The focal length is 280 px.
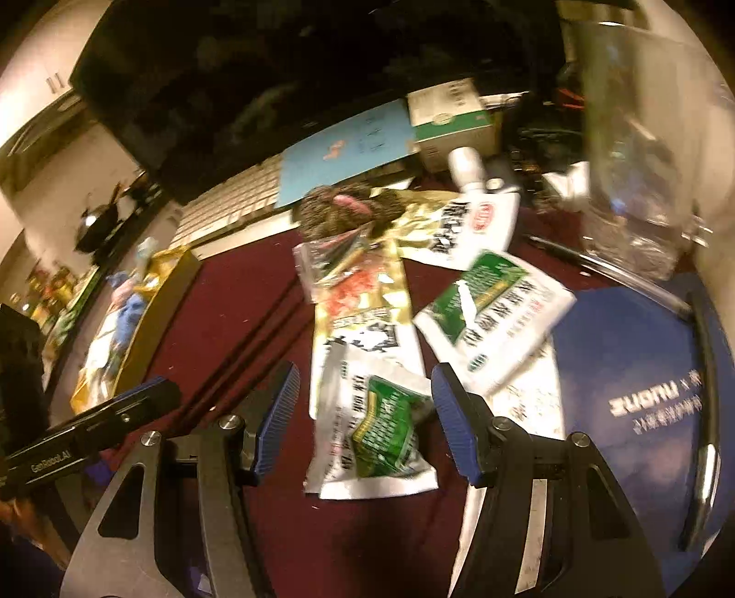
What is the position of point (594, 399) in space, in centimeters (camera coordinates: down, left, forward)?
(4.9, -11.2, 10.0)

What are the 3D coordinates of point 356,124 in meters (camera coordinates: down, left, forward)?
(-0.217, 0.013, 0.307)

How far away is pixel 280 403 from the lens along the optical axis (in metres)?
0.093

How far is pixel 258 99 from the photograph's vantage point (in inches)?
11.83

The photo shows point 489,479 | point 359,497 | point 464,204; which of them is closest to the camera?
point 489,479

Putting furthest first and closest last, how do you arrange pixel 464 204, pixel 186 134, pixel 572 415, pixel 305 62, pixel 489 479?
pixel 186 134, pixel 305 62, pixel 464 204, pixel 572 415, pixel 489 479

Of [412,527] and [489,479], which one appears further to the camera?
[412,527]

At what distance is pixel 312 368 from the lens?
0.611 ft

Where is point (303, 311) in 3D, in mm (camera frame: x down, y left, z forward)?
(10, 52, 227)

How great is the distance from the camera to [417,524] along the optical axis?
4.13 inches

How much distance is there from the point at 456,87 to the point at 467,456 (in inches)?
12.24

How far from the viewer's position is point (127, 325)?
0.865 ft

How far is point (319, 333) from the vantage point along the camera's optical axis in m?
0.203

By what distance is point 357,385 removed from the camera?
14.4cm

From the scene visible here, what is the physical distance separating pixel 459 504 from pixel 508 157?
0.248 meters

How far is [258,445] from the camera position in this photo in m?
0.069

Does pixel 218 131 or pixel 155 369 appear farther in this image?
pixel 218 131

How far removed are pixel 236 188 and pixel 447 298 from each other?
1.297 ft

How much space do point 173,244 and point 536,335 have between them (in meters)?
0.547

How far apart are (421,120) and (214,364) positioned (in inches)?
11.74

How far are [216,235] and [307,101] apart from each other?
0.232 metres

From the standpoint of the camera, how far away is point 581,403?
101 mm

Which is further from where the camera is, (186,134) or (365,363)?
(186,134)
